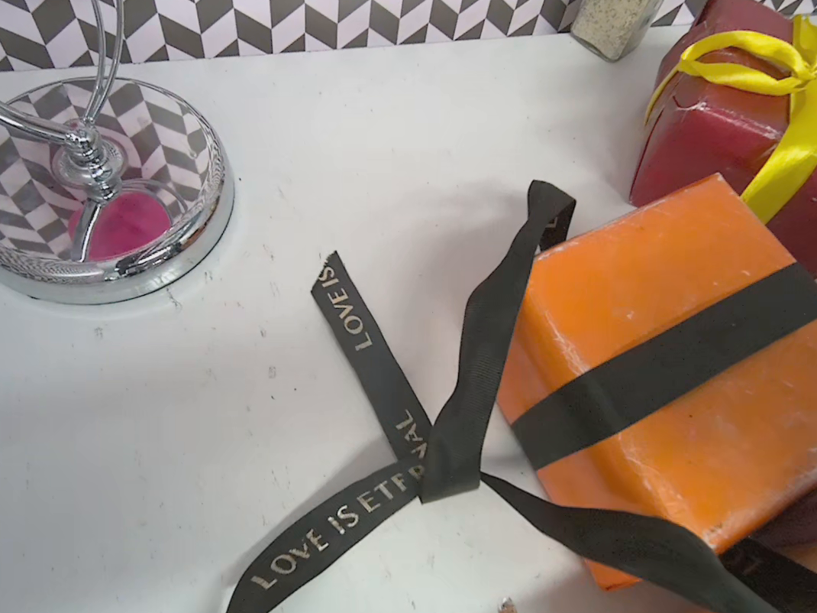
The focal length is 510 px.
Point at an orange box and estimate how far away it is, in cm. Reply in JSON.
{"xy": [697, 387], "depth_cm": 21.2}
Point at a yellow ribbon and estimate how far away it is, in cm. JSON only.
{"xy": [809, 59], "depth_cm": 31.0}
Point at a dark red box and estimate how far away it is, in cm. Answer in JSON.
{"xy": [718, 129], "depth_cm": 29.3}
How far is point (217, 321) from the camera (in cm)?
28.9
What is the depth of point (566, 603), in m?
0.24
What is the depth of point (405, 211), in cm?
33.7
